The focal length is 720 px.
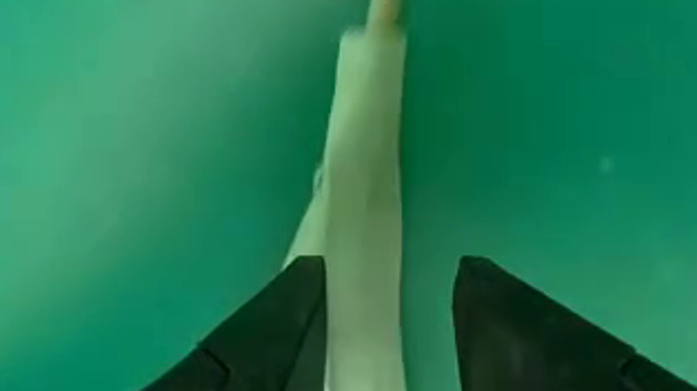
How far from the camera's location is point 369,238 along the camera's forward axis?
0.424ft

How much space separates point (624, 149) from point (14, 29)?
109 millimetres

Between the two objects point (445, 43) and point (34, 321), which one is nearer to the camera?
point (445, 43)

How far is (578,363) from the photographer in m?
0.07

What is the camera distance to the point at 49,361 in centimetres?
14.7

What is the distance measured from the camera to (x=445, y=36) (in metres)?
0.12

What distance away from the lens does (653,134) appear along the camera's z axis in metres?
0.12

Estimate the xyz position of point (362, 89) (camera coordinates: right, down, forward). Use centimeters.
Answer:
(0.2, -1.8, 12.1)

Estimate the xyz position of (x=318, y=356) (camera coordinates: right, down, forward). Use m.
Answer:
(-0.004, 0.021, 0.097)

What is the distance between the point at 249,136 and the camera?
128 mm

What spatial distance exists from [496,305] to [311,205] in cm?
4.9

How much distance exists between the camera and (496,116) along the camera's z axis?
0.12 meters

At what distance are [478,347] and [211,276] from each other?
0.06 m

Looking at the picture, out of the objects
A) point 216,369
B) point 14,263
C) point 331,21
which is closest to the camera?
point 216,369

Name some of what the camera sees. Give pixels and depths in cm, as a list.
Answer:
- pale leaf [362,269]: 13.1 cm

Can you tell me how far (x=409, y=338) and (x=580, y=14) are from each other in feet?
0.21

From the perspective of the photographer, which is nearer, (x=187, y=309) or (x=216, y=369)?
(x=216, y=369)

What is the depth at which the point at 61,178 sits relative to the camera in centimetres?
13.3
